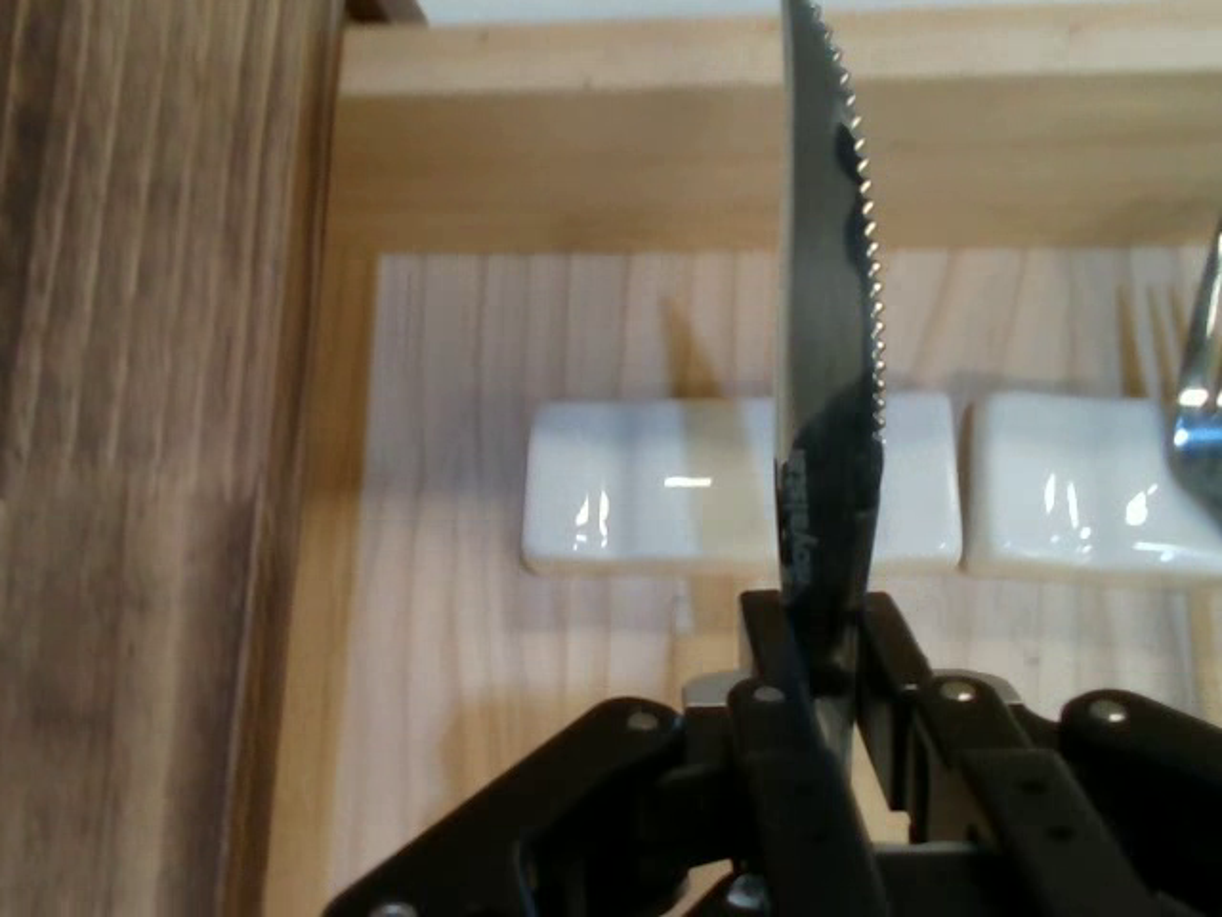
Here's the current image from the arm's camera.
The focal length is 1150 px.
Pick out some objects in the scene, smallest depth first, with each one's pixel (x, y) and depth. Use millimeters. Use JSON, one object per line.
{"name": "white ceramic cutlery rest", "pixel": [1060, 486], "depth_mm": 270}
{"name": "white ceramic cutlery rest", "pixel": [682, 488], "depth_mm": 282}
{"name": "light wooden tray", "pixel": [524, 218], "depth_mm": 296}

